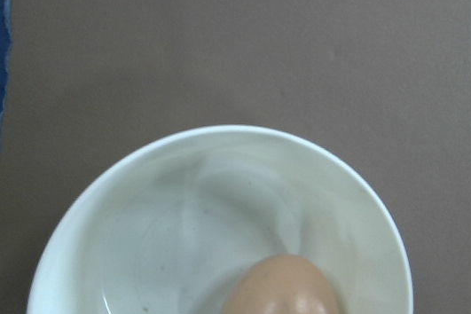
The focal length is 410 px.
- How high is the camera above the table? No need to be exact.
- It's 7 inches up.
